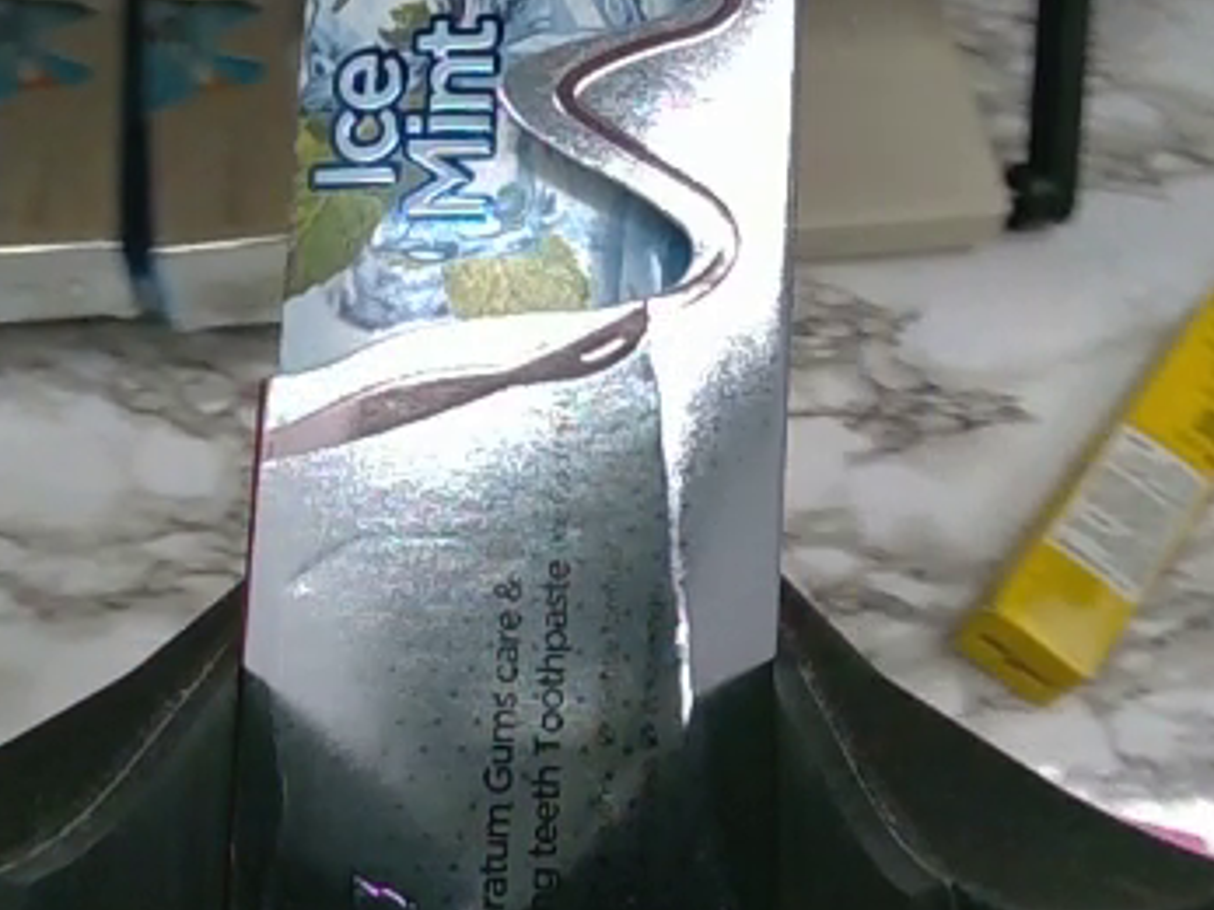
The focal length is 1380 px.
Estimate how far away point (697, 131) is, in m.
0.118
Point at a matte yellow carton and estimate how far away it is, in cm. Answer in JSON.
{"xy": [1072, 589], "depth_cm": 43.3}
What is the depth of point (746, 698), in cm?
11.2
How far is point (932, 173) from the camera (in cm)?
50.4
